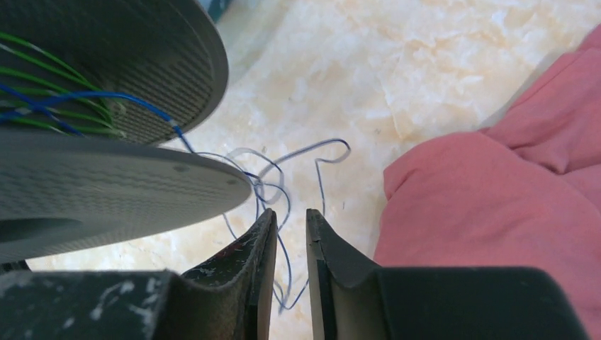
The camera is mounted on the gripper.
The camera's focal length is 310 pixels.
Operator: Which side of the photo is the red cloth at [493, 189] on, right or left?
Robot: right
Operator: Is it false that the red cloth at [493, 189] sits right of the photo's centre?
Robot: no
